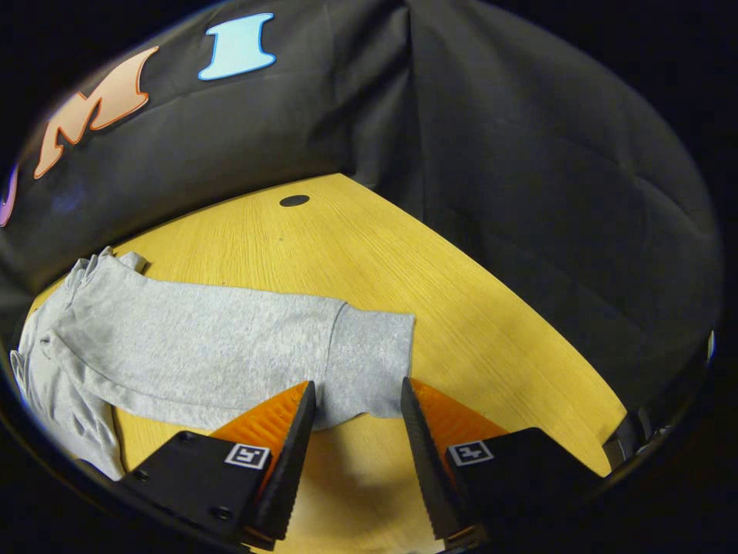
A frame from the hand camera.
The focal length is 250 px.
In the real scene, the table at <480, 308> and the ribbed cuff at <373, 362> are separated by 12 cm, point to point.
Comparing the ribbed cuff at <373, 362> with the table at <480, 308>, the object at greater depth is the table.
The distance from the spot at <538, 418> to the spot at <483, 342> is 9 cm.
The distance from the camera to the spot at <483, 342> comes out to 18 cm.
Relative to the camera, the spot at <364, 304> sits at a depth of 22 cm.
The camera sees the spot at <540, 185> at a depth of 45 cm.
